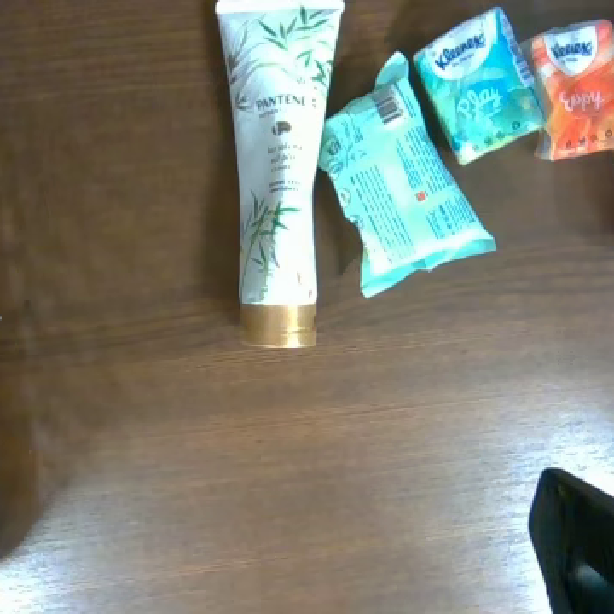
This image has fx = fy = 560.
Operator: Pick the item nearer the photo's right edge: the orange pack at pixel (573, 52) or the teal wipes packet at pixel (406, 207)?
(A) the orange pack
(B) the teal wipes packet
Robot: (A)
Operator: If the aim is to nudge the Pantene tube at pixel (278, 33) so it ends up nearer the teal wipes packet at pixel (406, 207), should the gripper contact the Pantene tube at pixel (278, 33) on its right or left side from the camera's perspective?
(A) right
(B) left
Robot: (B)
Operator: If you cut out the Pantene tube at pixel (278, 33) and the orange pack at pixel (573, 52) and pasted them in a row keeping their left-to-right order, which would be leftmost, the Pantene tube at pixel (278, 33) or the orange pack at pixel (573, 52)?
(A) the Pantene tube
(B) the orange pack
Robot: (A)
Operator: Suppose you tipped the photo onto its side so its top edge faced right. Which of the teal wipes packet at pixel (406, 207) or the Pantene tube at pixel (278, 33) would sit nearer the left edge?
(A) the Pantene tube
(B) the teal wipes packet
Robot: (B)
